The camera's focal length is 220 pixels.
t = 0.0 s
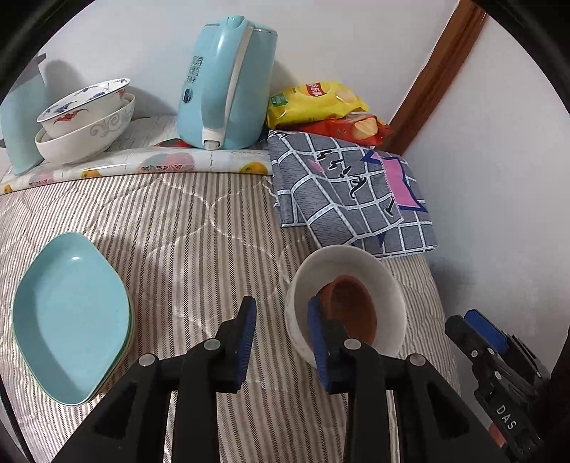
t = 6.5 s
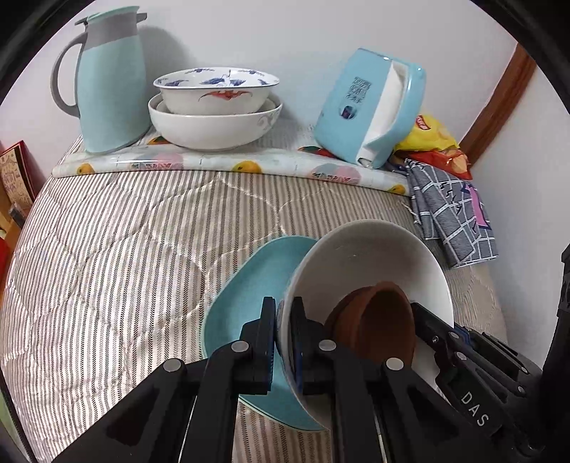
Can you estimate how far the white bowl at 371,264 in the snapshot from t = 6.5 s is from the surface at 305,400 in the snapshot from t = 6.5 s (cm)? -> 9.6 cm
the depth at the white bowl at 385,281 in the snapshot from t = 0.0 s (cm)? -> 20.6 cm
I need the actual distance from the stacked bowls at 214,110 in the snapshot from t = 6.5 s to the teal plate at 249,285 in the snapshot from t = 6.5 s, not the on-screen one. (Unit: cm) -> 19.9 cm
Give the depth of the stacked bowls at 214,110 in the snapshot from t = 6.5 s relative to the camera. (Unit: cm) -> 20.8 cm
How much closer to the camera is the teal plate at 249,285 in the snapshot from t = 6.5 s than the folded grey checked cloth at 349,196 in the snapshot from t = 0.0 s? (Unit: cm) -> 10.6 cm
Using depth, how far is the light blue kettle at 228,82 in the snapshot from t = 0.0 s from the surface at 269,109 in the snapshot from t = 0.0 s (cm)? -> 15.3 cm
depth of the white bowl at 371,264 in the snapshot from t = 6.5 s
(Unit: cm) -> 13.7 cm
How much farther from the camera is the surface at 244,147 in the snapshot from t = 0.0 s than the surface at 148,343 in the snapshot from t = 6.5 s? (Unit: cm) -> 16.0 cm
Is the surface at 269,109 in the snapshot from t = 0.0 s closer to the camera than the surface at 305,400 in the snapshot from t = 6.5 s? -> Nope
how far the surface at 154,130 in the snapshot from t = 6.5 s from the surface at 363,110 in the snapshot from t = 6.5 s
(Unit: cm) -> 33.9 cm
